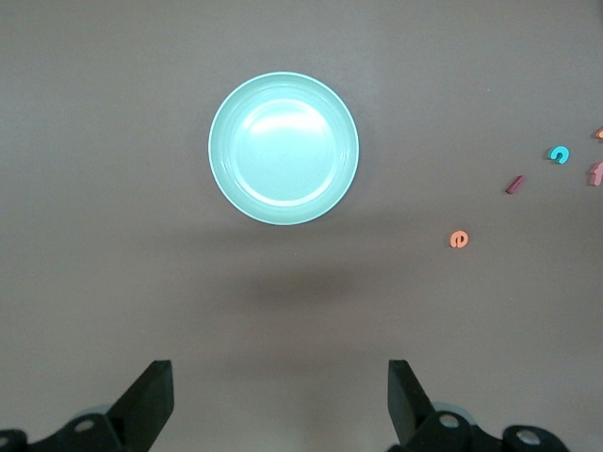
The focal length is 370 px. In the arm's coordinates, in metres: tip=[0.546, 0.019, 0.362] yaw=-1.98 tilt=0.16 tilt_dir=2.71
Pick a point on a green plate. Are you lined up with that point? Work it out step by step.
Green plate: at (284, 136)
Where the gripper would land: (297, 214)
Gap right in the image ≈ -0.015 m
Gap up in the image ≈ 0.105 m
Image right, in the arm's axes = (cos(yaw), sin(yaw)) = (cos(-1.98), sin(-1.98)) = (-0.398, -0.917)
Image up, in the arm's axes = (-sin(yaw), cos(yaw)) = (0.917, -0.398)
Move = gap right × image right + gap up × image up = -0.015 × (-0.398, -0.917) + 0.105 × (0.917, -0.398) = (0.102, -0.028) m
Target = tip + move = (0.546, 0.019) + (0.102, -0.028) = (0.648, -0.009) m
Distance to move = √(0.102² + (-0.028)²) = 0.106 m
Lined up (within 0.02 m)? 0.106 ≥ 0.02, so no
